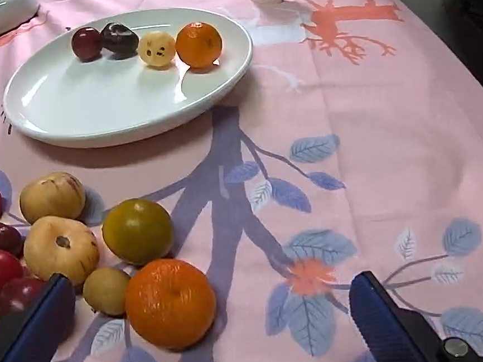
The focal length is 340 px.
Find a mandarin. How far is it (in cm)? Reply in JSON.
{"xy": [170, 298], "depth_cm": 15.1}
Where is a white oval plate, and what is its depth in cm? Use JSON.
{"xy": [58, 99], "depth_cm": 32.3}
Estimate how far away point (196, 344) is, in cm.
16.5
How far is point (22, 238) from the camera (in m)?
0.21
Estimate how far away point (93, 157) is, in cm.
26.7
